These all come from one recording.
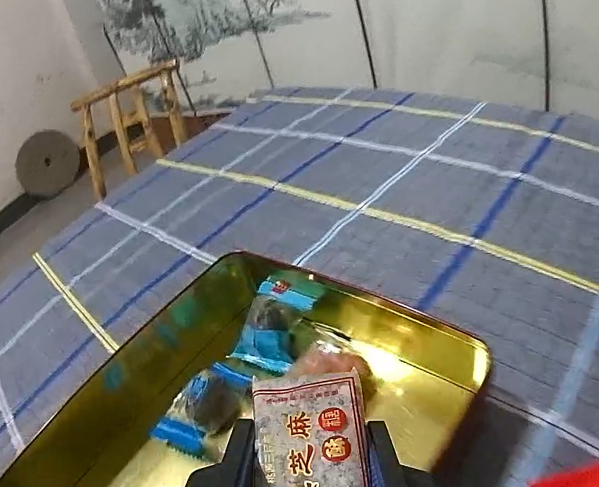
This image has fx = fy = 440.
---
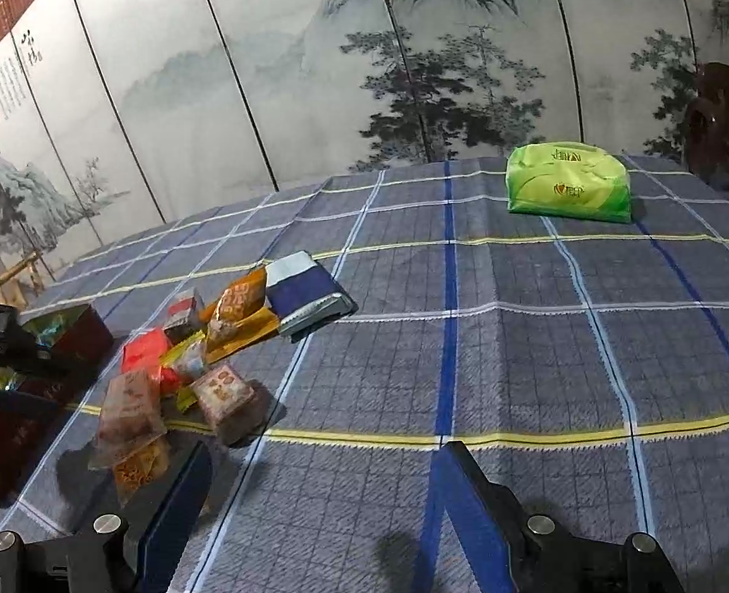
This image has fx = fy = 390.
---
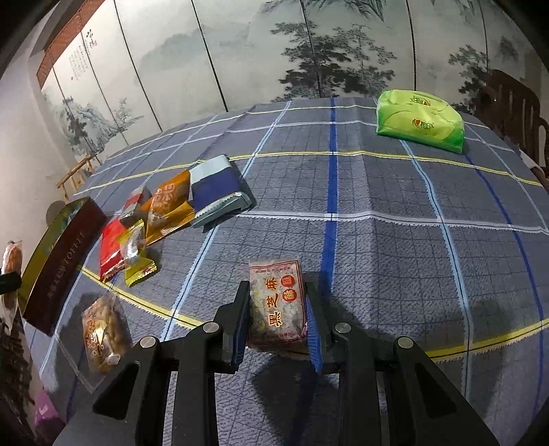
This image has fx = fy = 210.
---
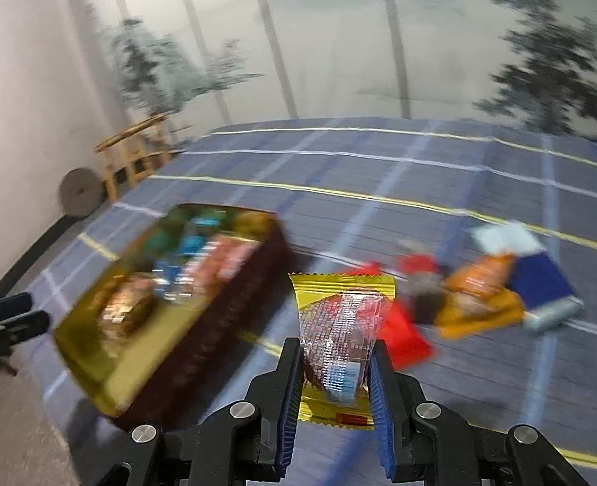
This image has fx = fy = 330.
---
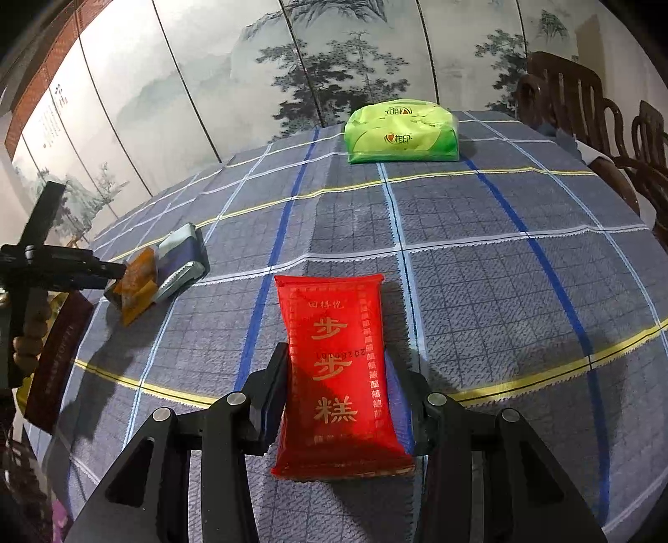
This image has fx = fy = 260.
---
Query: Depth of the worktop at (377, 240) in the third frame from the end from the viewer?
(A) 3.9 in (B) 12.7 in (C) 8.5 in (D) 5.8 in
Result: D
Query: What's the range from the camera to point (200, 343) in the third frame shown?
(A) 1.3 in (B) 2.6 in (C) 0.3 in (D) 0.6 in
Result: B
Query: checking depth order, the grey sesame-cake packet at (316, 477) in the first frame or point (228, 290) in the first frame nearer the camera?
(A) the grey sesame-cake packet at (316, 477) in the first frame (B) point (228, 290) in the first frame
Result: A
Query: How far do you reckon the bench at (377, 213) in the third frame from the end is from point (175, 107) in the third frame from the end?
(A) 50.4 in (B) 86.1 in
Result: A
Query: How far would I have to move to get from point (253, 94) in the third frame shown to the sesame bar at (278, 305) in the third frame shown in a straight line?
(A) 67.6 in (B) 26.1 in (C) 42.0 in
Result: C
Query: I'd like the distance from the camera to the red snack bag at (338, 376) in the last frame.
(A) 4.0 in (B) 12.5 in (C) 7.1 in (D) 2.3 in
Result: A
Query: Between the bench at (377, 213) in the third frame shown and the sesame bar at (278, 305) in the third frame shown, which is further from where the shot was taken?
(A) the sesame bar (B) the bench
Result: B
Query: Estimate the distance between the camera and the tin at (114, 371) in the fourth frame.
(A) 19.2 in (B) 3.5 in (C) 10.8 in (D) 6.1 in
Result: C
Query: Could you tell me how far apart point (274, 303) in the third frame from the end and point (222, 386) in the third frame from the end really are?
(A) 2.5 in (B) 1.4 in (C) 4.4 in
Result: A
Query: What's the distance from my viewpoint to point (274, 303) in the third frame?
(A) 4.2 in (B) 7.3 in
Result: A
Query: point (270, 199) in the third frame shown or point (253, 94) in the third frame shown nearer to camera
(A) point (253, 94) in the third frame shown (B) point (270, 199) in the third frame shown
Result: B
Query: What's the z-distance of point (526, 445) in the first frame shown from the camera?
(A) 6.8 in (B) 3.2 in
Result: A
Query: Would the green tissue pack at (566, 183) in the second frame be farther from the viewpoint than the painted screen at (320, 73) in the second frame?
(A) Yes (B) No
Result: B
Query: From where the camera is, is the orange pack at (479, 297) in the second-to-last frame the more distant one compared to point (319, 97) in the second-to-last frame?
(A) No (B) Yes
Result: A
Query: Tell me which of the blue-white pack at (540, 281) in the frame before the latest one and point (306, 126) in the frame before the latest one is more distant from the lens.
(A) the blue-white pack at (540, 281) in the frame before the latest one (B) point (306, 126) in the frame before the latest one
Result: B
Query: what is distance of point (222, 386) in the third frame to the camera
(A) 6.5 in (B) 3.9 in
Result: B
